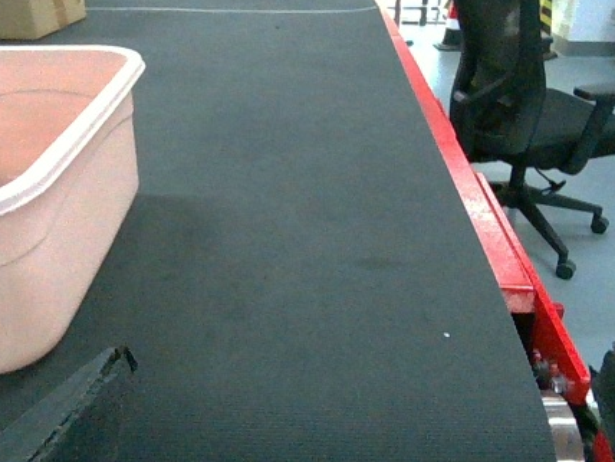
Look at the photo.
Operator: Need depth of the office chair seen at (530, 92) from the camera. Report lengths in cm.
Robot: 164.5 centimetres
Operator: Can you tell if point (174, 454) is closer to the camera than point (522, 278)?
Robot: yes
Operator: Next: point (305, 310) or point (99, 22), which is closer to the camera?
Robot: point (305, 310)
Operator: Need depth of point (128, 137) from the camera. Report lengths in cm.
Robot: 53.1 centimetres
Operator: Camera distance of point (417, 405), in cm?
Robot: 38.0 centimetres
